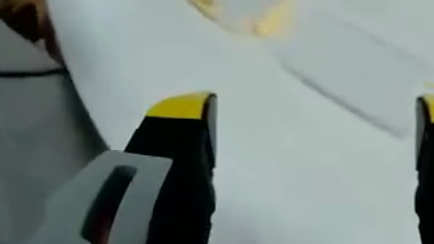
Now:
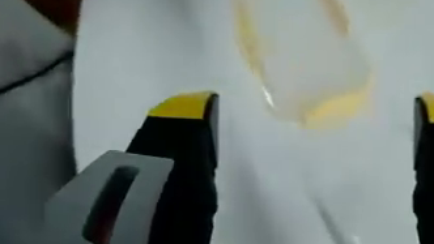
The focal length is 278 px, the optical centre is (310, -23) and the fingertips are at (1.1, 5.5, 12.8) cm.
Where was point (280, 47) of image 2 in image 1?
[224, 3]
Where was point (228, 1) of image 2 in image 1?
out of view
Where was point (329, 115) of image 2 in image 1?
[273, 25]
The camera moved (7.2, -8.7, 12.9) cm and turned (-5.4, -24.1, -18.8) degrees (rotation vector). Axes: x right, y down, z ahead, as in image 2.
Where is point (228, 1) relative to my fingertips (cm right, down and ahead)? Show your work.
Same point in image 1: out of view, so can't triangulate
Depth by eye ~ 31.7 cm
Right of the camera ~ -9.7 cm
Down from the camera ~ 2.9 cm
From the fingertips = (right, down, depth) - fingertips = (-9.7, 2.9, 31.7) - (1.1, 5.5, 12.8) = (-10.8, -2.6, 18.9) cm
Between the fingers? no
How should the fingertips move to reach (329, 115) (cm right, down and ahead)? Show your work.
Same point in image 1: (273, 25)
Lens distortion: too large to triangulate
Depth by eye ~ 22.5 cm
Right of the camera ~ 1.7 cm
Down from the camera ~ 12.3 cm
From the fingertips = (right, down, depth) - fingertips = (1.7, 12.3, 22.5) - (1.1, 5.5, 12.8) = (0.6, 6.8, 9.7) cm
Between the fingers? no
